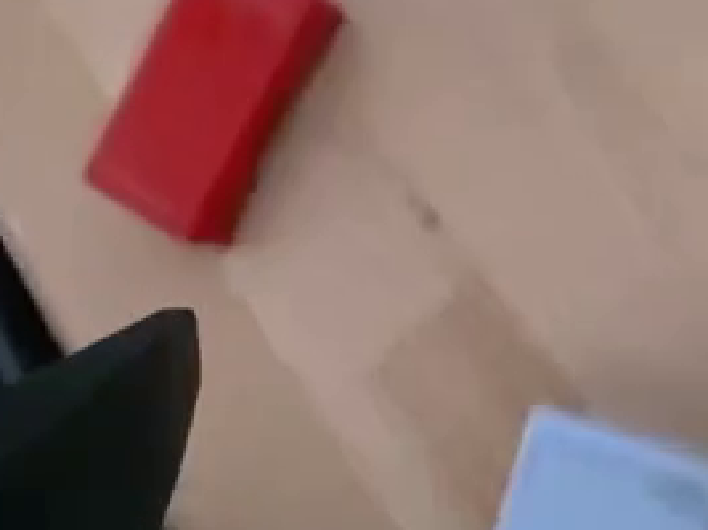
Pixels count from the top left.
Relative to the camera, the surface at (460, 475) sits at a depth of 6.9 in.
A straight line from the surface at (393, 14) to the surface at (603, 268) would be 2.9 in long.
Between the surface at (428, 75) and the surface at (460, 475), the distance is 3.3 in.
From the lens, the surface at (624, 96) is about 6.6 in away.
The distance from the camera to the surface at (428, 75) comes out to 7.3 in.
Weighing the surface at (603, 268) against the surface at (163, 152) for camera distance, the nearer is the surface at (603, 268).
